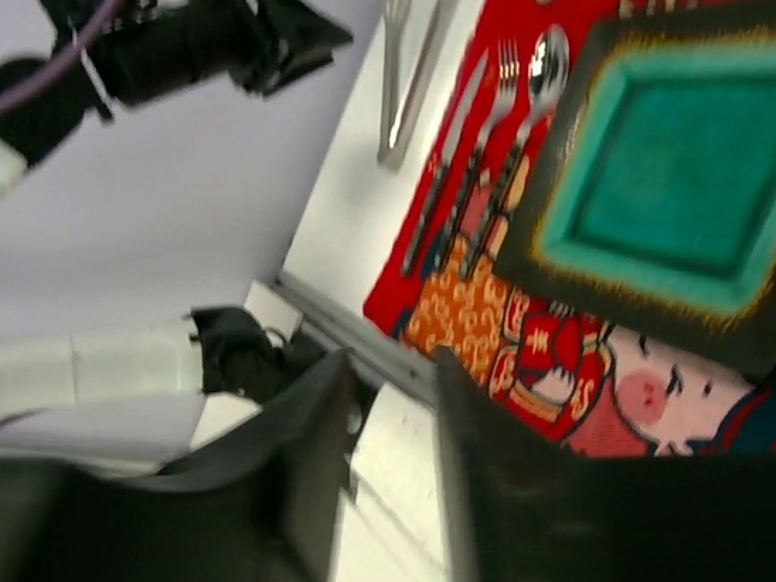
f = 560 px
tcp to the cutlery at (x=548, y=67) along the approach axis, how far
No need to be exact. about 34 centimeters
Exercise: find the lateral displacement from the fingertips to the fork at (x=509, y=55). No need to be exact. right: 9 centimeters
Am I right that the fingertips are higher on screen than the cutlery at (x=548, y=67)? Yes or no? no
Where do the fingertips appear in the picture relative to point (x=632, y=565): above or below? above
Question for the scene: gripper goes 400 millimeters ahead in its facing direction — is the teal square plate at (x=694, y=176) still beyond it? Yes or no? no
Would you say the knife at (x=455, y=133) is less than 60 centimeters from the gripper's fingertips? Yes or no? yes
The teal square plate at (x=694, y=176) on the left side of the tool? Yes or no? no
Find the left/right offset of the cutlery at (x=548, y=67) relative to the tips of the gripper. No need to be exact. right: 12 centimeters
